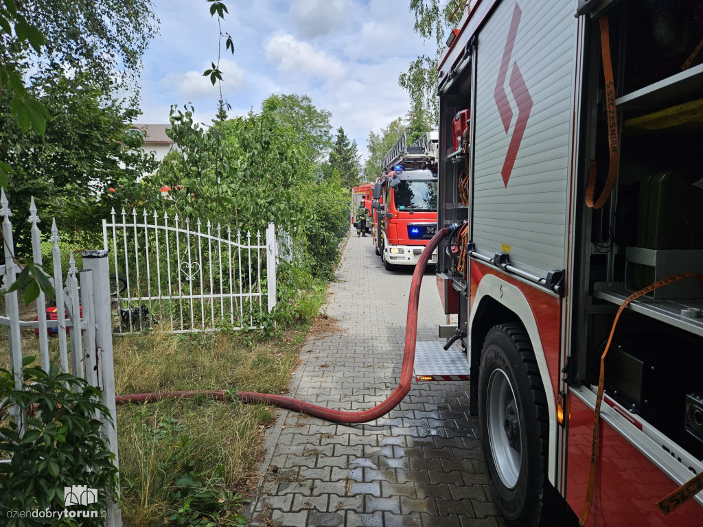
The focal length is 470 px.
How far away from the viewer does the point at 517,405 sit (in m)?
2.44

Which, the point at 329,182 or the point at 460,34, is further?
the point at 329,182

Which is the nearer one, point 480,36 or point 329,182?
point 480,36

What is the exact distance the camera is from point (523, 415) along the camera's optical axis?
2.36 meters

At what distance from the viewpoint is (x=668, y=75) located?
1886 millimetres

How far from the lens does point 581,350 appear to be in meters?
1.86

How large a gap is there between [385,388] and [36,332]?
4.99 m

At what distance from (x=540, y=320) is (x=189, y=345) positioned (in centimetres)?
482

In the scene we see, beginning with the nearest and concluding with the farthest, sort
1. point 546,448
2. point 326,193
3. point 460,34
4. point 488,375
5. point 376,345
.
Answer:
point 546,448
point 488,375
point 460,34
point 376,345
point 326,193

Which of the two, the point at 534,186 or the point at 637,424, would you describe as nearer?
the point at 637,424

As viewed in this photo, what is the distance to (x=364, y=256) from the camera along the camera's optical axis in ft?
60.3

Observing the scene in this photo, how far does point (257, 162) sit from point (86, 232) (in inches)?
131

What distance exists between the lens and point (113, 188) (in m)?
7.57

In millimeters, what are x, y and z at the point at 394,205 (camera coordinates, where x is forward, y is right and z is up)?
(12477, 1145, 1548)

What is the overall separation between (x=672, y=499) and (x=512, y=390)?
1.33 meters

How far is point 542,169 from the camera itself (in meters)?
2.17

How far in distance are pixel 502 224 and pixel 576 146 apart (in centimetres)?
104

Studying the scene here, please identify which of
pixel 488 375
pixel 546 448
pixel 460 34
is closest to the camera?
pixel 546 448

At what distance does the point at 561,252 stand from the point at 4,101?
728 cm

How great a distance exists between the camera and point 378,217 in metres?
16.9

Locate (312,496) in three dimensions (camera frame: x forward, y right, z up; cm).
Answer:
(307, -25, -153)

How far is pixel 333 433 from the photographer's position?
12.9 ft

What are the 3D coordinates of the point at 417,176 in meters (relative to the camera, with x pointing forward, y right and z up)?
(12.28, 1.72, 2.30)
